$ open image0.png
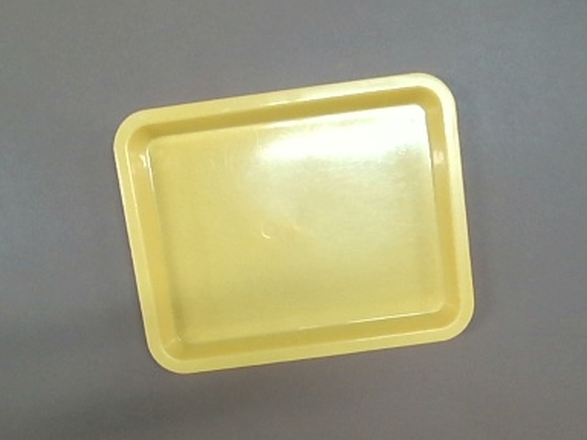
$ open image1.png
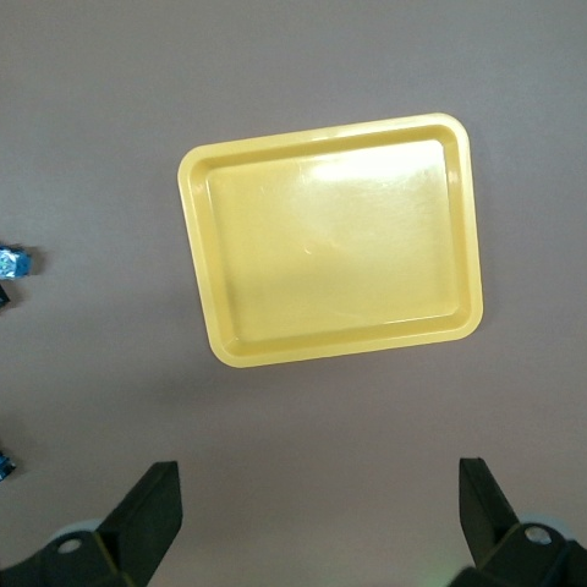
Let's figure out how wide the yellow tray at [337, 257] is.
33.4 cm.
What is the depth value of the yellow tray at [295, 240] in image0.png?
61.2 cm.
